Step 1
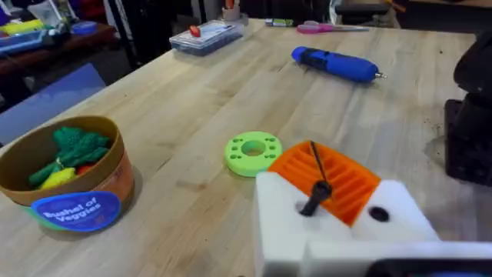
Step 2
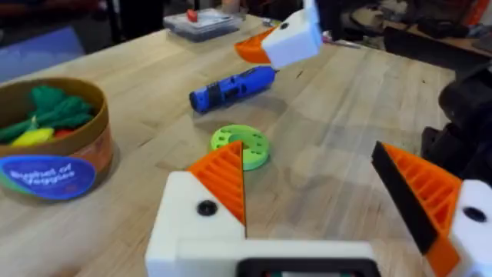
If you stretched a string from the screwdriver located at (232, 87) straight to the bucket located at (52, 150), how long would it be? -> 313 millimetres
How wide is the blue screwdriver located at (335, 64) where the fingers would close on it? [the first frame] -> 45 millimetres
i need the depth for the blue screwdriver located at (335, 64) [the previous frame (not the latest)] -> 602 millimetres
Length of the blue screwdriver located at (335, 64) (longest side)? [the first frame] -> 212 millimetres
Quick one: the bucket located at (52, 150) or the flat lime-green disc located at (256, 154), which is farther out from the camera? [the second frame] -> The flat lime-green disc
